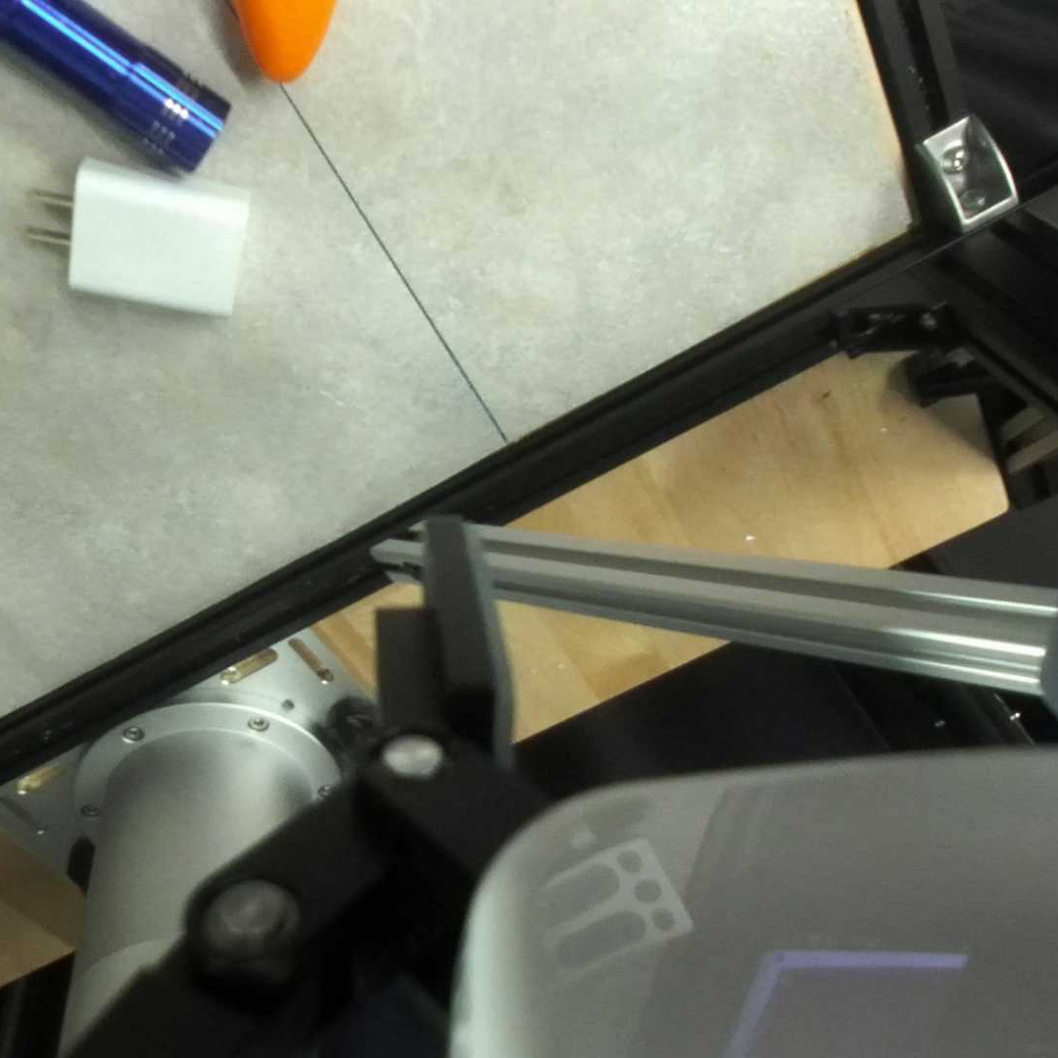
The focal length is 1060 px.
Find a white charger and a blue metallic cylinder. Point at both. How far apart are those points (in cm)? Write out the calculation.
White charger: pixel (152, 240), depth ≈ 32.5 cm
Blue metallic cylinder: pixel (113, 53), depth ≈ 30.1 cm
Offset in the image plane ≈ 4.8 cm
Depth offset = 32.5 - 30.1 = 2.4 cm
Distance = √(offset in the image plane² + depth offset²) = √(4.8² + 2.4²) = 5.4 cm
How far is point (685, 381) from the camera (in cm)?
38.2
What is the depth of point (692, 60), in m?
0.33
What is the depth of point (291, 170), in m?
0.34
